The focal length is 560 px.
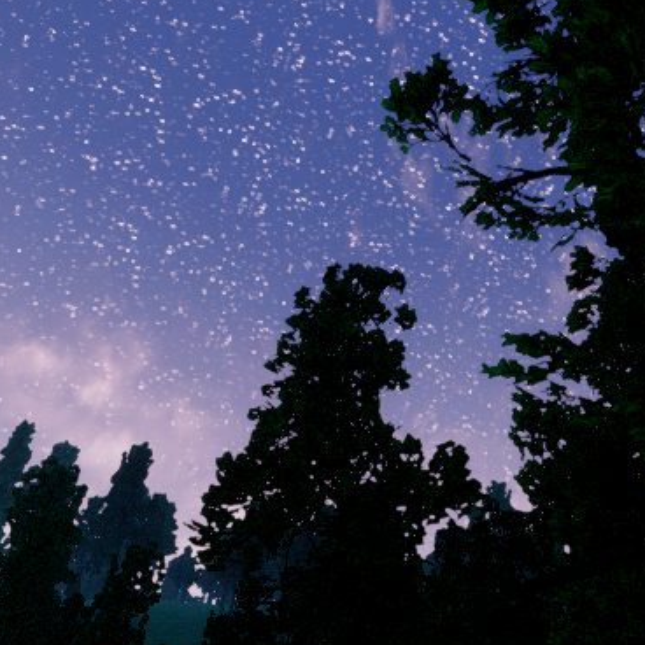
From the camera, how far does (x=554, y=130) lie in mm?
7564

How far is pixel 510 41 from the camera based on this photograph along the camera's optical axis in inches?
437

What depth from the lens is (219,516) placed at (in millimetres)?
34136

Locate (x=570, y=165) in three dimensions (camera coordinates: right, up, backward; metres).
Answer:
(3.55, 2.17, -7.93)

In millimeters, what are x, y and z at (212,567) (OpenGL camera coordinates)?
(-7106, -16319, -36268)

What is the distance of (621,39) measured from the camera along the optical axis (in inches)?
189

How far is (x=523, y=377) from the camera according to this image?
633cm

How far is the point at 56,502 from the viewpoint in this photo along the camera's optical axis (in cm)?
8063

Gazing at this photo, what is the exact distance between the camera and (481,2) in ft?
34.9

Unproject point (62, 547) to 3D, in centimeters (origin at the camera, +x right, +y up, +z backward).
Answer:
(-3550, -3155, -7805)

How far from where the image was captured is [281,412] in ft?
130

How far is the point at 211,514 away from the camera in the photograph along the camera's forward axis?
34.0m
